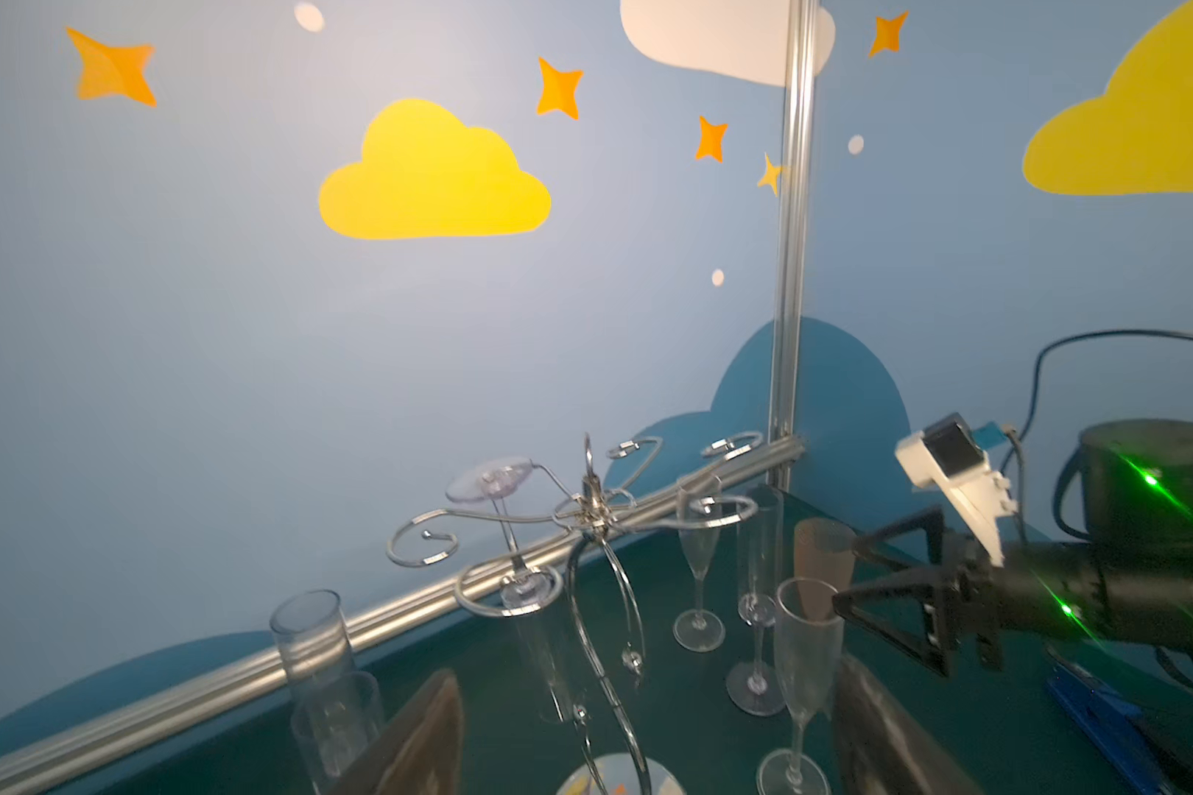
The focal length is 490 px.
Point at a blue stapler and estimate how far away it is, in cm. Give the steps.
Location: (1155, 762)
Edge pixels: (1103, 753), (1142, 709)
Apparent size = √((1142 − 1103)² + (753 − 709)²) = 59 px
Physical size ≈ 5.5 cm
Distance from the camera = focal length × physical size ÷ apparent size = 490 × 5.5 ÷ 59 = 45.7 cm
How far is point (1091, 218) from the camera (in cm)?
57.8
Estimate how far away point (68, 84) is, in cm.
38.2
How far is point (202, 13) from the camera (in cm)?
41.4
